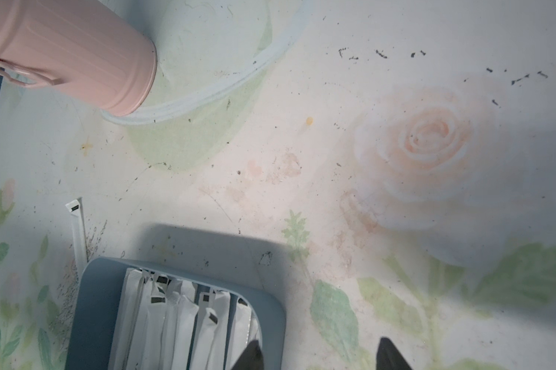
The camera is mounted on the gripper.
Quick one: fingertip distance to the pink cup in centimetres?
29.9
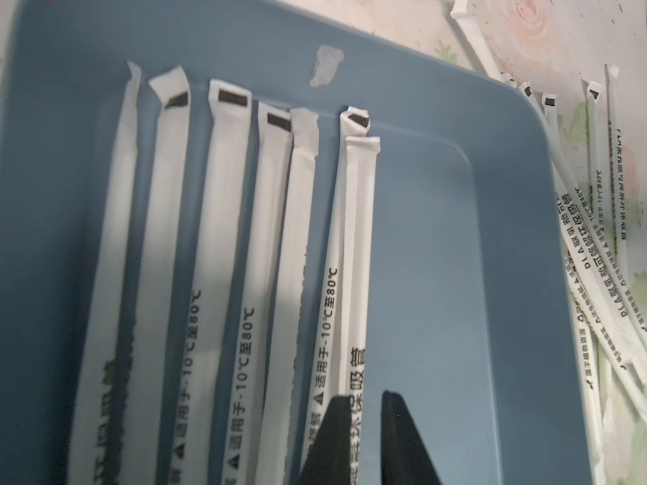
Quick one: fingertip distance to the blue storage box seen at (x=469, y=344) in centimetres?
8.5
